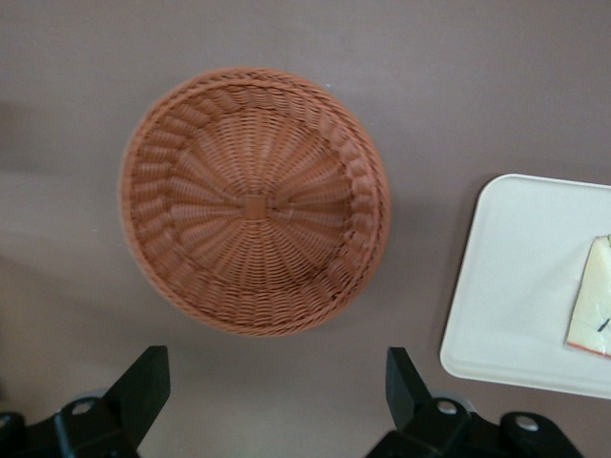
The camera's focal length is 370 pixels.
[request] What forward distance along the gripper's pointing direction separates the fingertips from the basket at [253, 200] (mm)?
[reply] 280 mm in the pointing direction.
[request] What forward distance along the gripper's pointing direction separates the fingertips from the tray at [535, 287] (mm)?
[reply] 276 mm in the pointing direction.
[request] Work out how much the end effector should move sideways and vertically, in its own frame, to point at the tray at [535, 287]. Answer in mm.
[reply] The gripper should go 289 mm to the right and 60 mm down.
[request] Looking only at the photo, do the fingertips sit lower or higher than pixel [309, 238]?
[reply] The fingertips are lower in the photo.
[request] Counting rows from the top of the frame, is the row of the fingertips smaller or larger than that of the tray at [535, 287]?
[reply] The row number is larger for the fingertips.
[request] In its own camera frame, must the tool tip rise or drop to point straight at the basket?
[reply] Move the hand up.
